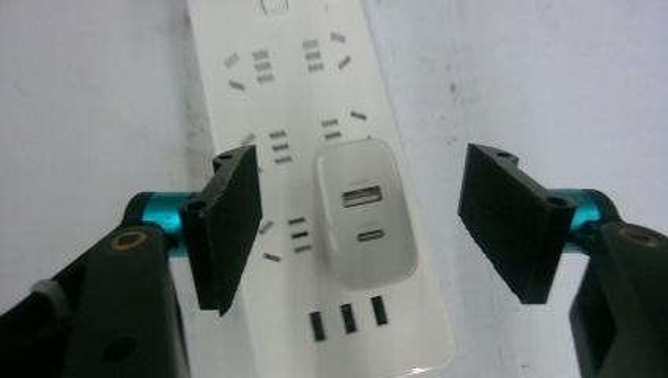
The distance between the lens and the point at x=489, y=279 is 7.1 in.
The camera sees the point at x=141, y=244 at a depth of 2.8 in.
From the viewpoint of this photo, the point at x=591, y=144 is 7.7 in away.
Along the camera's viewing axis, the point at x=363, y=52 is 6.7 in out.
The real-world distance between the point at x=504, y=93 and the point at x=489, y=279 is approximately 4.2 in.
